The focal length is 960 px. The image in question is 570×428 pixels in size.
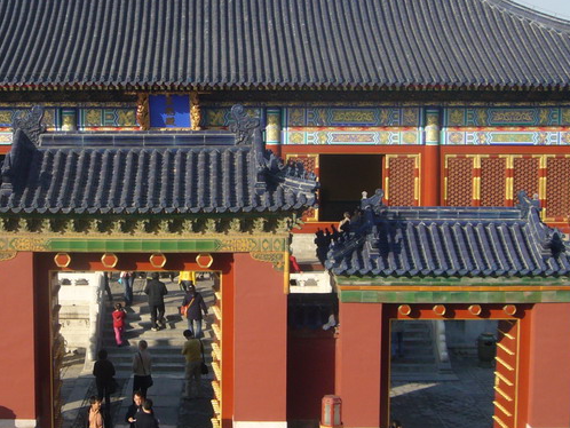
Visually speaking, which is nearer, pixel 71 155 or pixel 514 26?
pixel 71 155

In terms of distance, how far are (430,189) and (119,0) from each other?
10.5m

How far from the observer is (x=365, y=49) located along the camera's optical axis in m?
26.6

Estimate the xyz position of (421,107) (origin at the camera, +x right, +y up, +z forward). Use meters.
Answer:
(3.67, 2.90, 26.67)

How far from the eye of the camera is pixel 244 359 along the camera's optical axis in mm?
14427

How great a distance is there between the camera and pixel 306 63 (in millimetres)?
25776

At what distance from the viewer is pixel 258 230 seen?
1436cm

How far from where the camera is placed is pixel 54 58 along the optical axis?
25.3m

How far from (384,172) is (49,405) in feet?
48.0

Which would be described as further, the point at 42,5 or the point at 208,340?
the point at 42,5

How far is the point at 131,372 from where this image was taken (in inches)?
811

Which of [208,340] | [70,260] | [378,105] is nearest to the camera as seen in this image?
[70,260]

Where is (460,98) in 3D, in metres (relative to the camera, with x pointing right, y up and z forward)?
(4.68, 3.09, 26.55)

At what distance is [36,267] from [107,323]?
8630mm

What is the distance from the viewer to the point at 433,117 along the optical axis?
26705 mm

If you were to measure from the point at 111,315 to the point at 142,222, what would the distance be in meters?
9.51

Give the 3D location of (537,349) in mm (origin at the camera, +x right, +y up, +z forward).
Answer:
(3723, -2019, 14796)

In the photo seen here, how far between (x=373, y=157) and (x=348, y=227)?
824 inches

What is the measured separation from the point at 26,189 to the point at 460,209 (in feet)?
21.7

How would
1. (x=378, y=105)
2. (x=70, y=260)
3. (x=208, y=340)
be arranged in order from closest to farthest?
(x=70, y=260) < (x=208, y=340) < (x=378, y=105)

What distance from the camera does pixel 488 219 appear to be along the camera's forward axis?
15.3 meters

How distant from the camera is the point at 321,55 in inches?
1032
